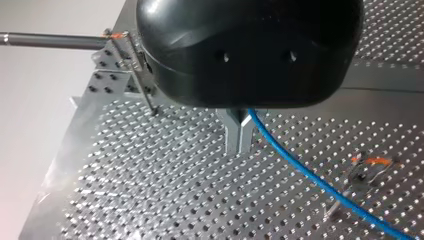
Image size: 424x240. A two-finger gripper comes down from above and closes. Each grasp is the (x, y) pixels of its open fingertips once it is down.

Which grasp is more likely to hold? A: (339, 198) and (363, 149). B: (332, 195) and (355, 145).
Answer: A

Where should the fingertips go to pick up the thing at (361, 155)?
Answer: [[340, 168], [362, 175]]

